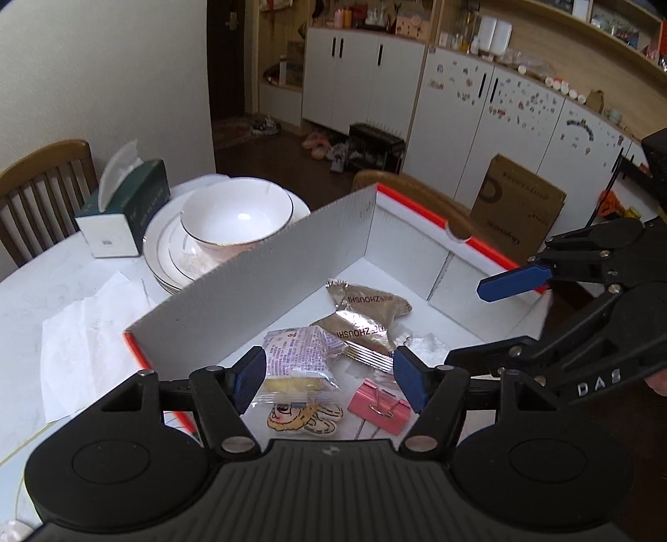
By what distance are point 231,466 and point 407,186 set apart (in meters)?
0.489

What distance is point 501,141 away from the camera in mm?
1375

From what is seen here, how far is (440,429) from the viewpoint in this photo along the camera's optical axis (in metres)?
0.064

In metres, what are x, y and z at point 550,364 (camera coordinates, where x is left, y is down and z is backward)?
(-0.096, 0.038, -0.108)

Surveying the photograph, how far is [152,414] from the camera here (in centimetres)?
6.6

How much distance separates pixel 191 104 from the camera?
95.0 centimetres

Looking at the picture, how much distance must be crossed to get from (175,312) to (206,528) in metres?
0.187

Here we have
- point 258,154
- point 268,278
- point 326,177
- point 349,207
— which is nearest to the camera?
point 268,278

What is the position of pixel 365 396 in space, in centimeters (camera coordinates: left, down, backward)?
(-2.9, 9.9, -24.3)

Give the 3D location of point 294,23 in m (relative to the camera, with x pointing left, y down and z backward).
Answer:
(0.297, -2.096, -1.938)

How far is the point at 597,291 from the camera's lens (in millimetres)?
1298

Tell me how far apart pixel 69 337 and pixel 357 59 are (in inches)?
83.83

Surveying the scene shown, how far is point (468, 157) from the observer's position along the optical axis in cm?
156.9

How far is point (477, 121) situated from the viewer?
141.0 centimetres

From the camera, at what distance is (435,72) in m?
1.409

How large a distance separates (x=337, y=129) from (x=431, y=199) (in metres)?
1.955

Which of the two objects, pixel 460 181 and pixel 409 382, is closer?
pixel 409 382

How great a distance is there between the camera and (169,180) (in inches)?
42.40

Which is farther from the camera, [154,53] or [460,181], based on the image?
[460,181]

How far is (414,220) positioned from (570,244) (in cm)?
16.3

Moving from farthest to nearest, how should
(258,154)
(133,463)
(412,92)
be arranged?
(258,154), (412,92), (133,463)

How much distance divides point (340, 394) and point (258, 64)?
2974mm

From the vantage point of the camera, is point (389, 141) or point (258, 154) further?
point (258, 154)
